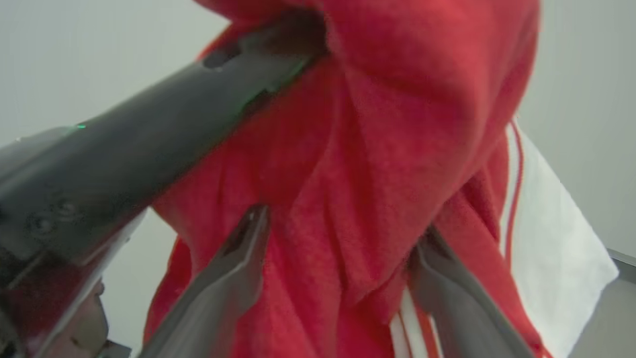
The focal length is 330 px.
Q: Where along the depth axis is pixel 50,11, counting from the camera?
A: Around 39.8 centimeters.
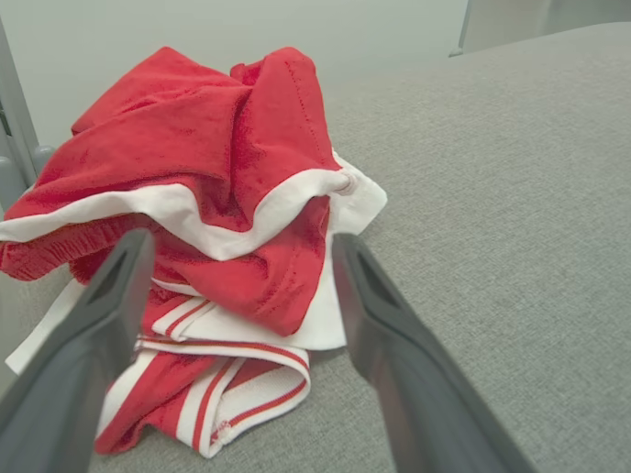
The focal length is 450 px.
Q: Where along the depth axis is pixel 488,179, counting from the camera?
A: Around 36.8 centimeters.
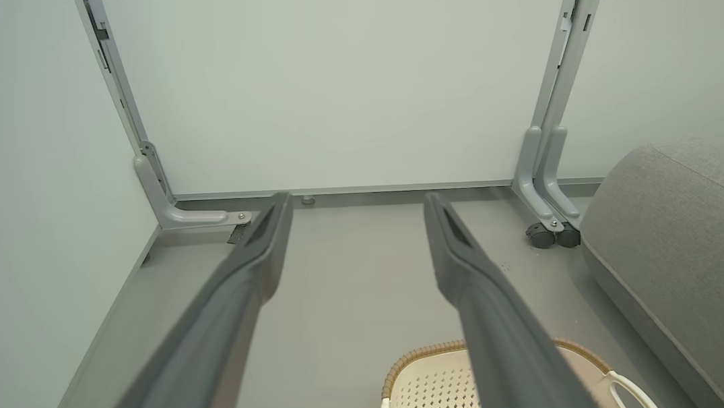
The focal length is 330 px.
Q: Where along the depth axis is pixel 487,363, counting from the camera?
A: Around 6.8 centimeters.
